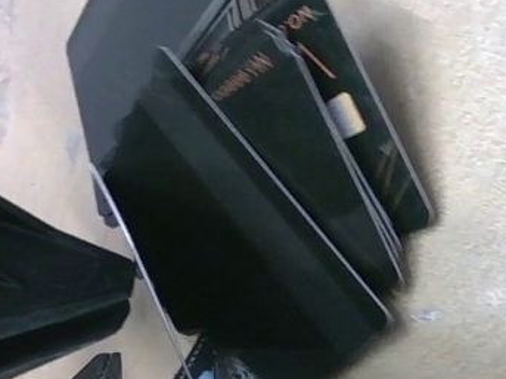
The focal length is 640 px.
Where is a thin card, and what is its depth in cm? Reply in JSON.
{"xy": [258, 81], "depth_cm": 13.5}
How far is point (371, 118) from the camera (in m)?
0.125
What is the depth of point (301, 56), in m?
0.130
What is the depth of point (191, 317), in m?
0.175
